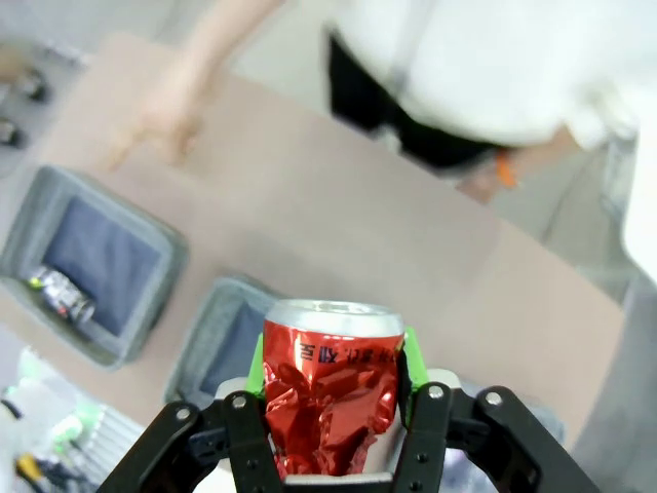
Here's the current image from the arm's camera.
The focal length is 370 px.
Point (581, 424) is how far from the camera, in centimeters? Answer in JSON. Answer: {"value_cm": 60.3}
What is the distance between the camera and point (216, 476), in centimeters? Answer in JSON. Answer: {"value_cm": 66.4}
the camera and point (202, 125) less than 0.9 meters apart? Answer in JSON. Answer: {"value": true}
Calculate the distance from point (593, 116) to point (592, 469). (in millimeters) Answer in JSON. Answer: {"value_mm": 2268}
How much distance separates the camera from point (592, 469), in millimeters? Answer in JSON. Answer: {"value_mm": 1556}
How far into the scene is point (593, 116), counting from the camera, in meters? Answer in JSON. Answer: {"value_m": 0.366}
